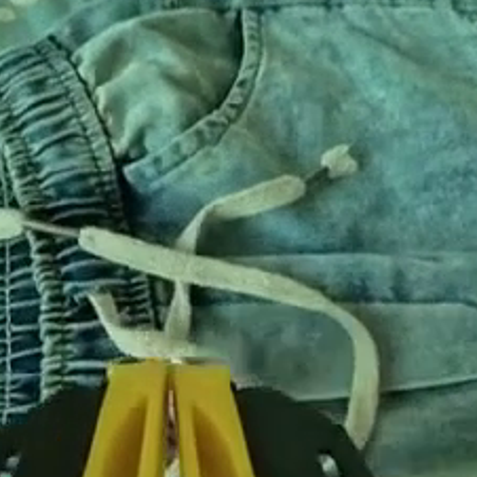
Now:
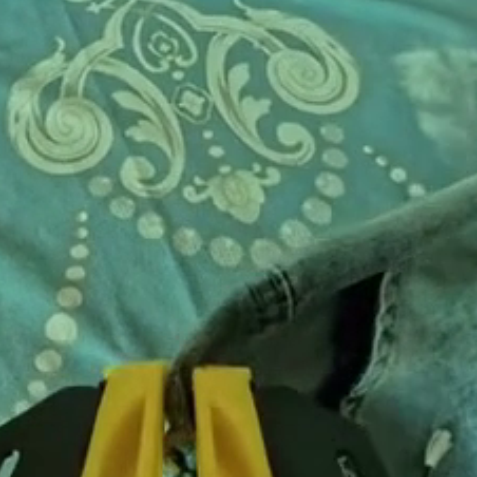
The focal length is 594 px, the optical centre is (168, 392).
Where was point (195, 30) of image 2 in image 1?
out of view
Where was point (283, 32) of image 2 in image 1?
out of view
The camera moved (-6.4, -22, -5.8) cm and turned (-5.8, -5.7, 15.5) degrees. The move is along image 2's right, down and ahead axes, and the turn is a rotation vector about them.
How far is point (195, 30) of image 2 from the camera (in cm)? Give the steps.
Match in image 1: out of view, so can't triangulate
Depth by eye ≈ 40.8 cm
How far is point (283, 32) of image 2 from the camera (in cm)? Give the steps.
Match in image 1: out of view, so can't triangulate
Depth by eye ≈ 40.5 cm
